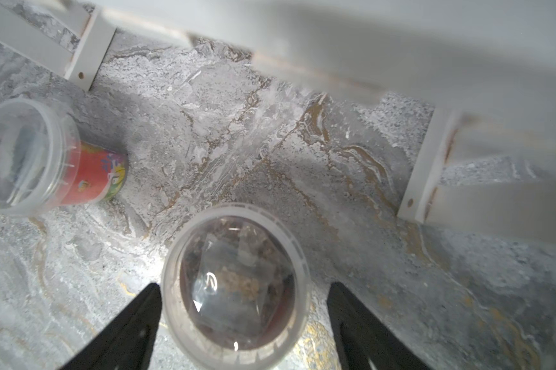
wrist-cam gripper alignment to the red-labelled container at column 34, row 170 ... 128 mm to the left, 31 mm up
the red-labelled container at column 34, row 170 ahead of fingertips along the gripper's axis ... 53 mm
